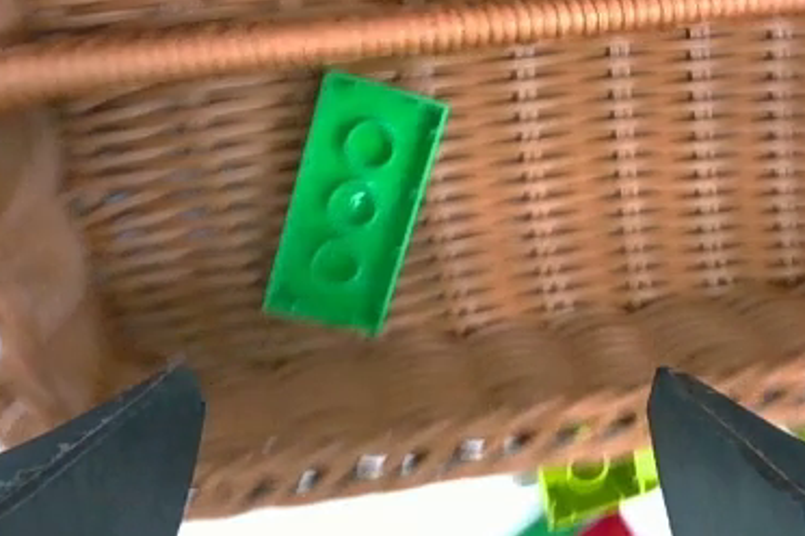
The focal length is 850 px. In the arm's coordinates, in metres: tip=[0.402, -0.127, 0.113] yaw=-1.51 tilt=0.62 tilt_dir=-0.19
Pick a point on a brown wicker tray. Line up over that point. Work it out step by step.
Brown wicker tray: pixel (790, 141)
Going straight down, the gripper lands at: (381, 271)
Error right in the picture ≈ 0.124 m
Error up in the picture ≈ 0.030 m
Picture right, in the arm's axes = (cos(yaw), sin(yaw)) = (cos(-1.51), sin(-1.51)) = (0.061, -0.998)
Picture up, in the arm's axes = (-sin(yaw), cos(yaw)) = (0.998, 0.061)
Move = error right × picture right + error up × picture up = 0.124 × (0.061, -0.998) + 0.030 × (0.998, 0.061) = (0.038, -0.122) m
Target = tip + move = (0.402, -0.127) + (0.038, -0.122) = (0.440, -0.249) m
Distance to move = √(0.038² + (-0.122)²) = 0.128 m
Lined up before the move (within 0.02 m)? 0.128 ≥ 0.02, so no
